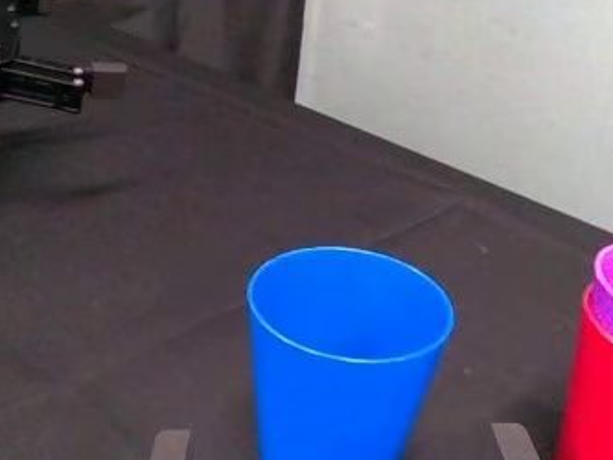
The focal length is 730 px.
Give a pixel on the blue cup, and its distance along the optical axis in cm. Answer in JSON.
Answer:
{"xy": [346, 385], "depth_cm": 20.7}

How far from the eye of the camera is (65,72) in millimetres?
370

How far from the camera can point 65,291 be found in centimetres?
35.4

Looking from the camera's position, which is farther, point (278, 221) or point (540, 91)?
point (540, 91)

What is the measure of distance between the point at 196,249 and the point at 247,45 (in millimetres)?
604

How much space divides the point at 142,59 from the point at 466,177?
35.8cm

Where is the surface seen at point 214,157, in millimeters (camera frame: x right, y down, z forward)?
(-66, -52, 519)

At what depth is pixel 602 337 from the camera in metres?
0.222

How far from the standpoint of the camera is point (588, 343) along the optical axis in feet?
0.760

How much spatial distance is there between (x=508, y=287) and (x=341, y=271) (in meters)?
0.177

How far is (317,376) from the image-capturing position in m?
0.207

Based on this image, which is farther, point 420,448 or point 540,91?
point 540,91

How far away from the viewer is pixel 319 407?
0.214 m

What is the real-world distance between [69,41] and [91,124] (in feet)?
0.797

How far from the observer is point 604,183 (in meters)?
0.760

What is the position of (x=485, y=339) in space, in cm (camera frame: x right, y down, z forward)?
(8.7, 5.3, 35.5)

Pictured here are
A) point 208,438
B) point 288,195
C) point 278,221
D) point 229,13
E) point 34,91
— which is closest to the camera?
point 208,438

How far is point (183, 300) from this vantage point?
358 millimetres
